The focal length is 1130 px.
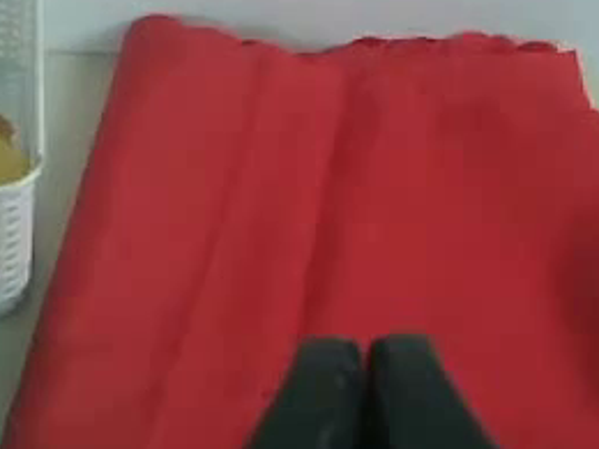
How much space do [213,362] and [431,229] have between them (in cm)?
14.2

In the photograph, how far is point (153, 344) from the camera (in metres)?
0.50

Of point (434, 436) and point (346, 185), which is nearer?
point (434, 436)

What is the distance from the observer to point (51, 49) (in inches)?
26.49

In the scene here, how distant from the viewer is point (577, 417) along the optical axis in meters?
0.50

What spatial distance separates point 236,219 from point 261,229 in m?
0.01

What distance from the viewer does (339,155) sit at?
609 mm

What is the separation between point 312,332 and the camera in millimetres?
520

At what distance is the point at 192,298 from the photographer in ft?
1.72

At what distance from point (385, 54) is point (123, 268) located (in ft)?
0.75

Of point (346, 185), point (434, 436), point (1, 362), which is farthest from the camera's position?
point (346, 185)

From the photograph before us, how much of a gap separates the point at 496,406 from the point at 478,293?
2.57 inches

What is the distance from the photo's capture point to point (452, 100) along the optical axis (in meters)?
0.64

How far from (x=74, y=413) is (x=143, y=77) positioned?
21.5 cm

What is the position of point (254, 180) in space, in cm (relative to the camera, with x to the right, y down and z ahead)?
(-2.3, -2.2, 58.2)

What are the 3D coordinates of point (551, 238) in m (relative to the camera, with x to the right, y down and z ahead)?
(0.128, 0.007, 0.577)

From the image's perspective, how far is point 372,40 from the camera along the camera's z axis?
67.5 centimetres

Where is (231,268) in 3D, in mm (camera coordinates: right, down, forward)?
(-32, 20, 539)

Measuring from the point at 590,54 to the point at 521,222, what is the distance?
163mm

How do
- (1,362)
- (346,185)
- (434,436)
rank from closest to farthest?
(434,436) → (1,362) → (346,185)

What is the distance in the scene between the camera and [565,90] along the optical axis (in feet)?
2.10
